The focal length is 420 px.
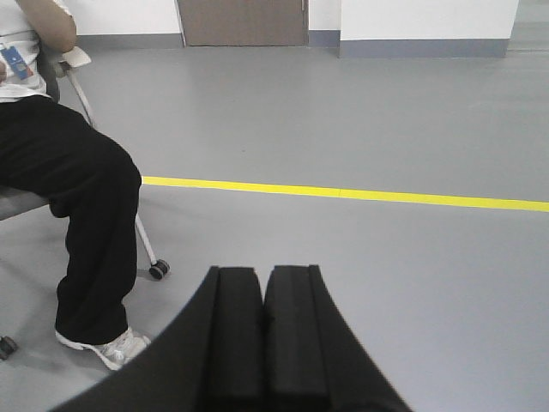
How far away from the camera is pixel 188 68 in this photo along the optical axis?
2.846 metres

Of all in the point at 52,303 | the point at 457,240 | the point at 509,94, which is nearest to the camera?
the point at 52,303

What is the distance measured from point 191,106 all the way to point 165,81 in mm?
471

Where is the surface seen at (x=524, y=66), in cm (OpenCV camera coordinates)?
(148.4, -68.5, 247.5)

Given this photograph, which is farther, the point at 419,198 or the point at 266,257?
the point at 419,198

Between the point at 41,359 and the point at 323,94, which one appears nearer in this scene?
the point at 41,359

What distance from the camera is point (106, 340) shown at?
1055 millimetres

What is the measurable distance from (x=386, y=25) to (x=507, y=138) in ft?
3.715

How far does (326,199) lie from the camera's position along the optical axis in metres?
1.580

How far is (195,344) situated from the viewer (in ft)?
0.292

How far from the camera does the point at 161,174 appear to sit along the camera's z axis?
1.800 metres

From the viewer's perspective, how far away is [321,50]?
2.942 meters

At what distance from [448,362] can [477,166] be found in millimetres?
927

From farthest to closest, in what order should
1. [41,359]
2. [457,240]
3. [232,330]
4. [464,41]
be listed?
[464,41]
[457,240]
[41,359]
[232,330]

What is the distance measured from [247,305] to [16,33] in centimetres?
116.6

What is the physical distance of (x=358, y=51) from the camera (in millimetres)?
2735

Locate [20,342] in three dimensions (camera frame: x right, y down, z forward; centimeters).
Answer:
(-66.6, 42.5, 115.0)

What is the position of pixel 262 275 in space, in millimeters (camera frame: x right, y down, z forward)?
(-12, 274, 1285)

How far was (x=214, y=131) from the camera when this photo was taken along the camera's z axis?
209.4 centimetres

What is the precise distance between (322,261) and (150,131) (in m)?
1.226

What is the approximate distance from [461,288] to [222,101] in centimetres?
161.5

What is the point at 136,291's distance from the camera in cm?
127.3

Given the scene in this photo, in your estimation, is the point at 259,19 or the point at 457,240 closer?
the point at 457,240
